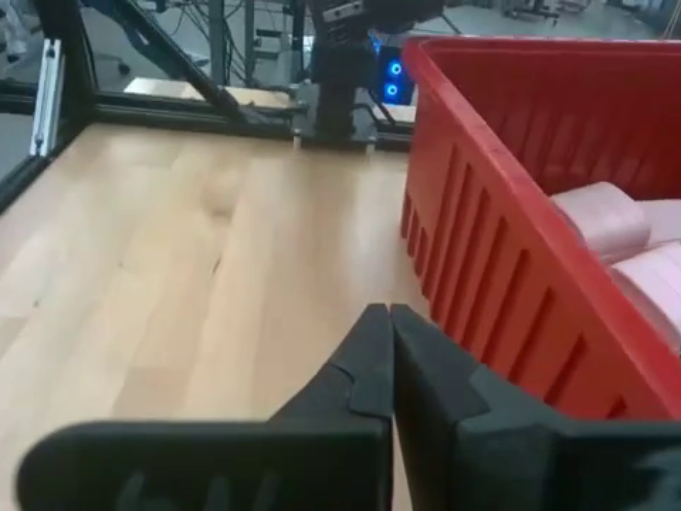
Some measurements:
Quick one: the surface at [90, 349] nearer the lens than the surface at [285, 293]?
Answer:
Yes.
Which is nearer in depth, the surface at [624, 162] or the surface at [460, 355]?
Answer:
The surface at [460, 355].
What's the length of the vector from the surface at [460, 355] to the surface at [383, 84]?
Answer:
634 mm.
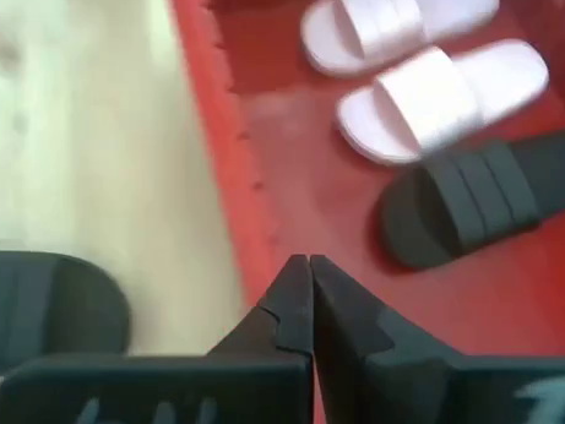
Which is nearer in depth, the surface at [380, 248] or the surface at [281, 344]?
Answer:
The surface at [281, 344].
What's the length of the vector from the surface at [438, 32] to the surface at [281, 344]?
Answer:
485 mm.
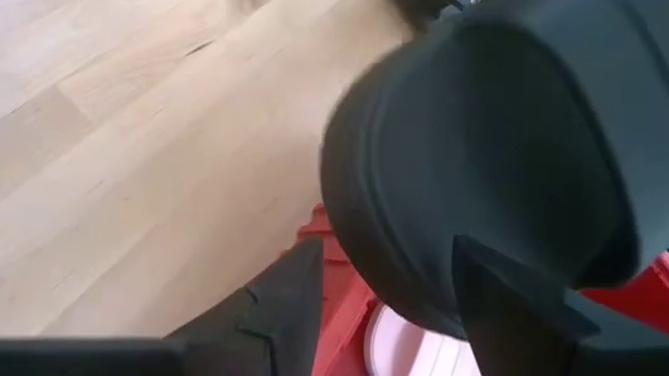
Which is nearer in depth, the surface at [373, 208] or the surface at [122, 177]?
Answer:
The surface at [373, 208].
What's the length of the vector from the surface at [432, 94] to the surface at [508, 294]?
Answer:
62 mm.
